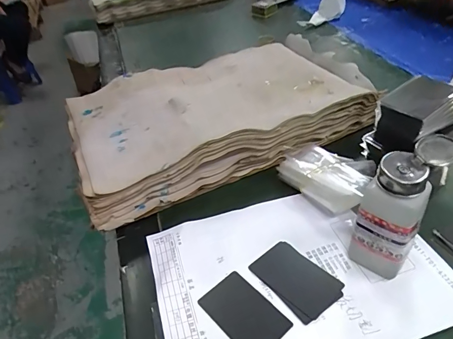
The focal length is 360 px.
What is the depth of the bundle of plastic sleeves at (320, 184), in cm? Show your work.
Edges: (286, 156), (363, 195)
Physical span ≈ 11.4 cm
Span in pixels = √((363 - 286)² + (195 - 156)²) = 86 px
Distance from the camera = focal length · physical span / span in pixels = 360 · 11.4 / 86 = 47.7 cm
